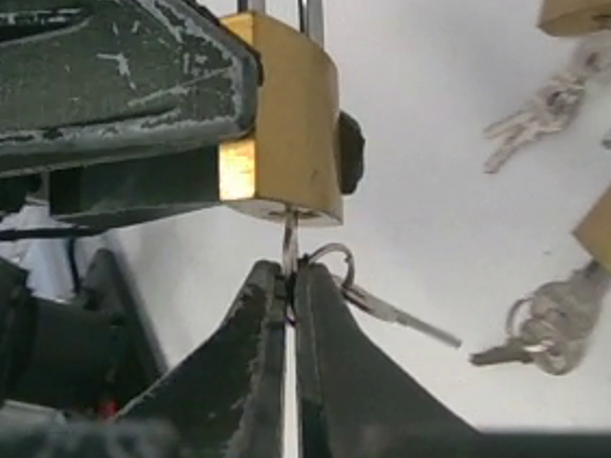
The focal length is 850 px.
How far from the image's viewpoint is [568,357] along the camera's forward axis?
26.0 centimetres

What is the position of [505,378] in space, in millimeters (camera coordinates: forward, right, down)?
(282, 66, 49)

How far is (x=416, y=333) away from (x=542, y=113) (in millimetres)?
94

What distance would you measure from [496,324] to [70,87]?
19.4cm

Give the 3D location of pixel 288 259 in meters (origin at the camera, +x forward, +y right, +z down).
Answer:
(0.142, -0.003, 0.005)

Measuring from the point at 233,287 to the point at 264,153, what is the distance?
12.38 inches

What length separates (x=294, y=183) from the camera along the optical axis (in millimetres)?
140

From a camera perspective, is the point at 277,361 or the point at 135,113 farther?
the point at 135,113

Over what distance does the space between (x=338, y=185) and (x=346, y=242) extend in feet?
0.72

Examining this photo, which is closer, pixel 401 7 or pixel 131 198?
pixel 131 198

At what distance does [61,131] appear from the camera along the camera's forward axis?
0.13 metres

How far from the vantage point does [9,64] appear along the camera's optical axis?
14.4cm

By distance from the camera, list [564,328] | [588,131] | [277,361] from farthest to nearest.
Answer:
[588,131] → [564,328] → [277,361]

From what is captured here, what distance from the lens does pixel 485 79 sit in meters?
0.33

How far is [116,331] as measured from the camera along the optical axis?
515 millimetres

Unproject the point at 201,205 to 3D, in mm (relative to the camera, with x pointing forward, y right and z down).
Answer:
(180, -22, -5)

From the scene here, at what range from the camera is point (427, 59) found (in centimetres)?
36.8

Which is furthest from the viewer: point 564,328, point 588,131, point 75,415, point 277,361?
point 75,415

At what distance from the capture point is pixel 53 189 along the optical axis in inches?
7.63

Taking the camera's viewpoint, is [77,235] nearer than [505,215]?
No

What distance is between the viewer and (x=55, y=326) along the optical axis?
490 millimetres

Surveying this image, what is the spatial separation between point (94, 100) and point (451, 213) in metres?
0.21
